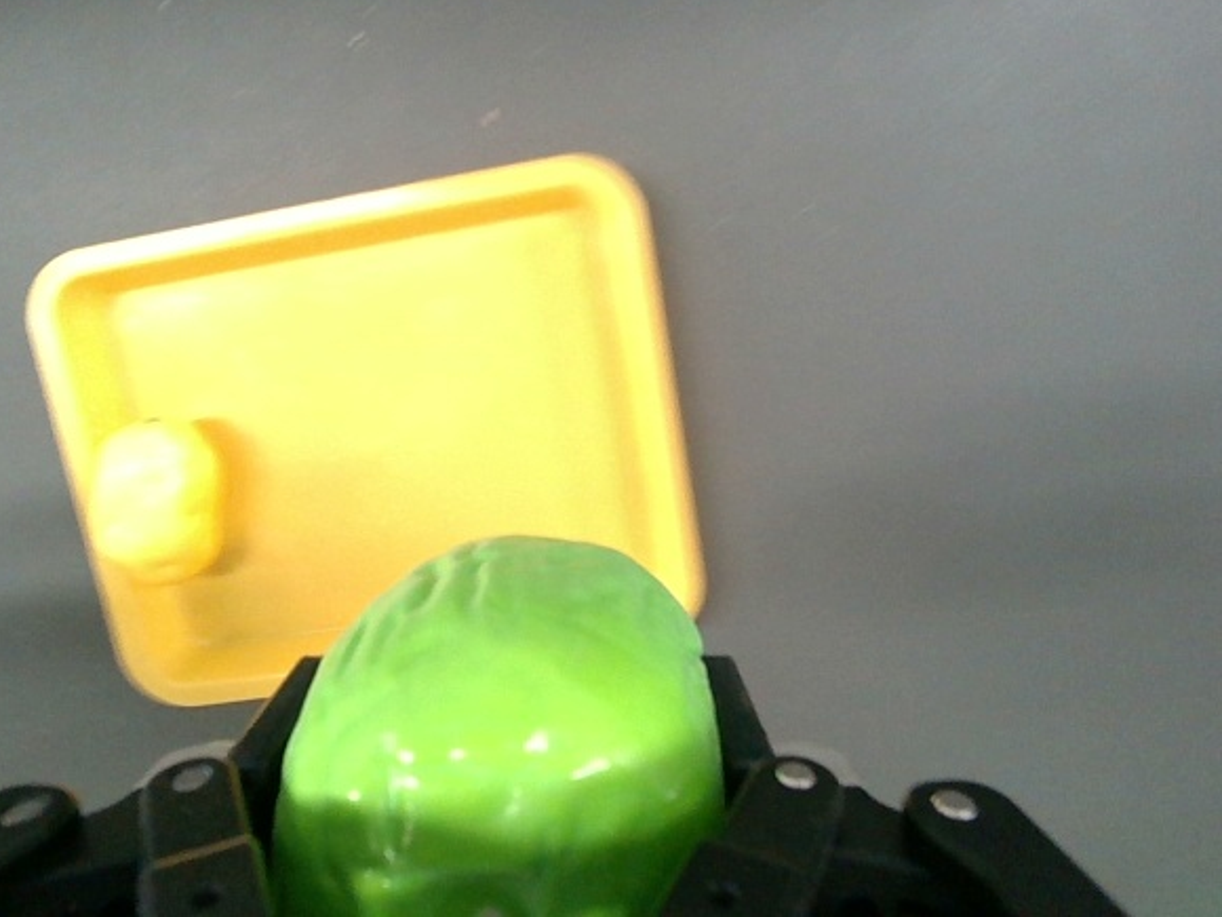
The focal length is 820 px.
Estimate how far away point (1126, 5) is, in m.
0.401
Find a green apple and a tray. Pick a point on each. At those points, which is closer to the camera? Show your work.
Green apple: at (496, 734), depth ≈ 10.5 cm
Tray: at (382, 391), depth ≈ 45.5 cm
Compare the depths: 10.5 < 45.5
Closer: green apple
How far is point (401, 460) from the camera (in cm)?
46.1
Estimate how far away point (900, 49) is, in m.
0.411
